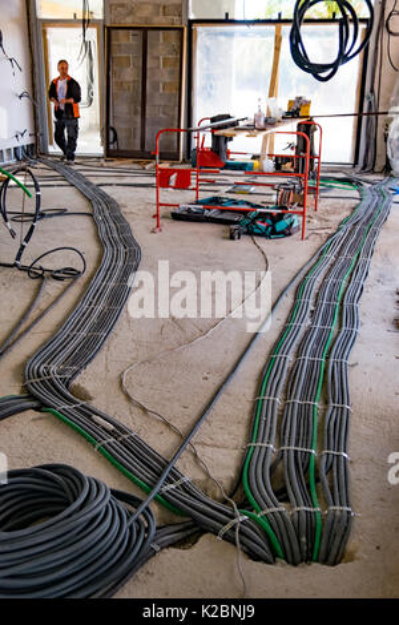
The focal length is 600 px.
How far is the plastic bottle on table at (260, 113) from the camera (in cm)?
619.9
